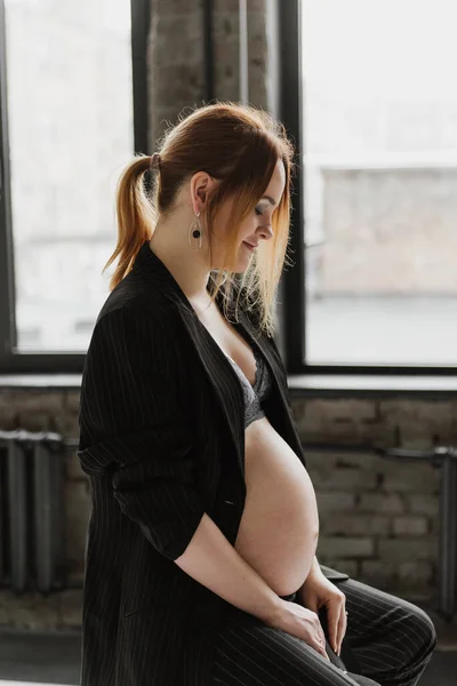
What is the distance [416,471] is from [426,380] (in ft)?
1.09

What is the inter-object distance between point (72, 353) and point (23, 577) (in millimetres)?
844

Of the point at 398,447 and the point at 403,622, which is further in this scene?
the point at 398,447

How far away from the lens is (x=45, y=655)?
296cm

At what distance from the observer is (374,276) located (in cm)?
326

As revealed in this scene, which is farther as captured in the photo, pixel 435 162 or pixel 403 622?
pixel 435 162

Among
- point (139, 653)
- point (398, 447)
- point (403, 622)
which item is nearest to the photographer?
point (139, 653)

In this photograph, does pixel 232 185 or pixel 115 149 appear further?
pixel 115 149

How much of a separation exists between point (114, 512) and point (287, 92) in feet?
7.07

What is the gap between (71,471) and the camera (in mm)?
3223

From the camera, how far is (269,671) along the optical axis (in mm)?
1344

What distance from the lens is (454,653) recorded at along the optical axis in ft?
9.46

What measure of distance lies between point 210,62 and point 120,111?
1.66ft

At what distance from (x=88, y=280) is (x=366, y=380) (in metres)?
1.12

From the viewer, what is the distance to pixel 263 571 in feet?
4.93

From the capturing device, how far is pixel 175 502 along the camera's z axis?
1.35m

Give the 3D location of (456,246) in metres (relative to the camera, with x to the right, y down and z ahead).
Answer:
(0.82, -0.35, 3.20)

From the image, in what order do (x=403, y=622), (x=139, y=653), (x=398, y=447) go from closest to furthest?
1. (x=139, y=653)
2. (x=403, y=622)
3. (x=398, y=447)

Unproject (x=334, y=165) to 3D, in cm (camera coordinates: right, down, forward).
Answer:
(39, -65, 324)

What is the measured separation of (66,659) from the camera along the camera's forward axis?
9.58 feet

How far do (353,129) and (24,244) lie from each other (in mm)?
1317

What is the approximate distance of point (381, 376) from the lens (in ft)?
10.6

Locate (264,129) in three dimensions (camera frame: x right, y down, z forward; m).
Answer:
(0.06, -0.35, 1.48)
